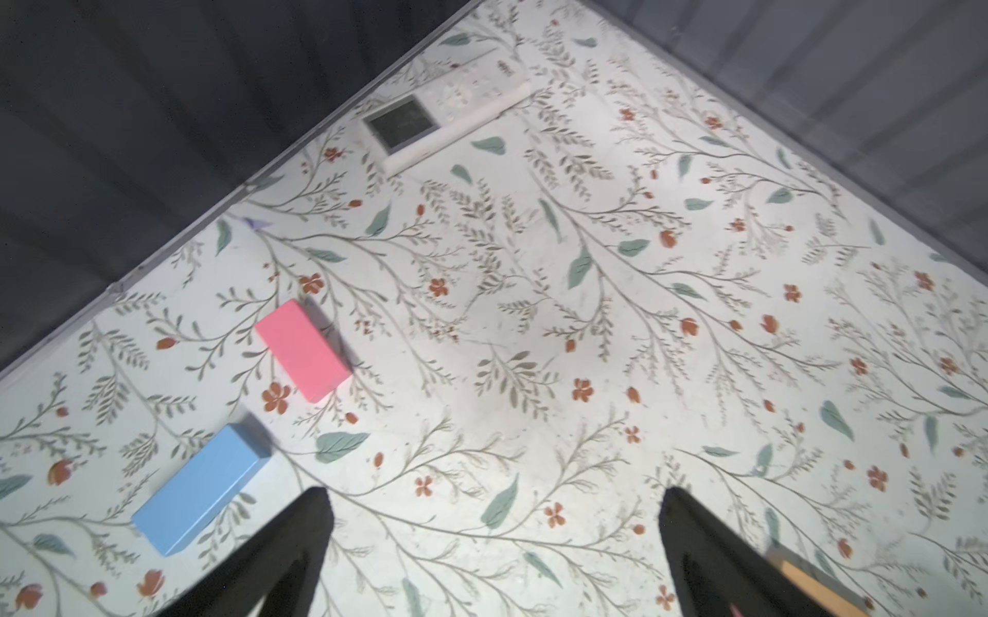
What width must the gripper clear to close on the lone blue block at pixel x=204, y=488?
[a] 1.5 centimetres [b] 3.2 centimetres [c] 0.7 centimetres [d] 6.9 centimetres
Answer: [b]
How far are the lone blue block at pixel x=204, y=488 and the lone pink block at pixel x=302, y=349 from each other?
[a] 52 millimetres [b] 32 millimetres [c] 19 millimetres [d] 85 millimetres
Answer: [d]
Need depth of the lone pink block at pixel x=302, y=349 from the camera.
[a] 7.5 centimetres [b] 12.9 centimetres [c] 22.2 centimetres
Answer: [c]
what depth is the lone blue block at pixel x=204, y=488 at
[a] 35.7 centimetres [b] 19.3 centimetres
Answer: [b]
